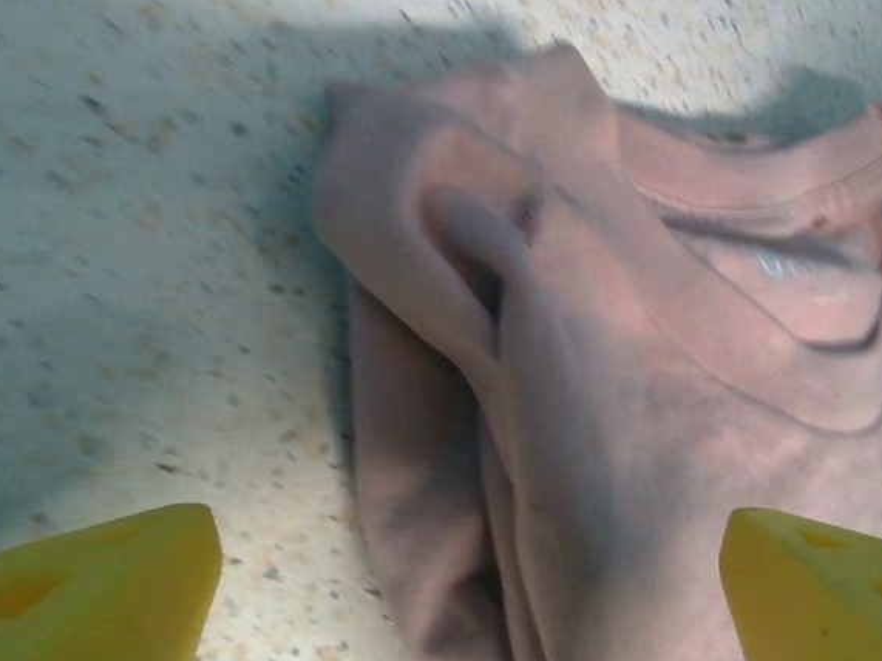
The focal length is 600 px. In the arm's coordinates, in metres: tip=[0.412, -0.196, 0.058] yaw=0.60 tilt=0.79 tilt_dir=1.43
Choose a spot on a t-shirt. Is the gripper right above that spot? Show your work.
T-shirt: at (634, 329)
Going straight down, the gripper lands at: (363, 493)
Gap right in the picture ≈ 0.049 m
Gap up in the picture ≈ 0.034 m
Picture right, in the arm's axes = (cos(yaw), sin(yaw)) = (cos(0.60), sin(0.60)) = (0.825, 0.565)
Picture up, in the arm's axes = (-sin(yaw), cos(yaw)) = (-0.565, 0.825)
Move = gap right × picture right + gap up × picture up = 0.049 × (0.825, 0.565) + 0.034 × (-0.565, 0.825) = (0.021, 0.056) m
Goal = tip + move = (0.412, -0.196) + (0.021, 0.056) = (0.433, -0.140) m
Distance to move = √(0.021² + 0.056²) = 0.060 m
Lined up (within 0.02 m)? 0.060 ≥ 0.02, so no
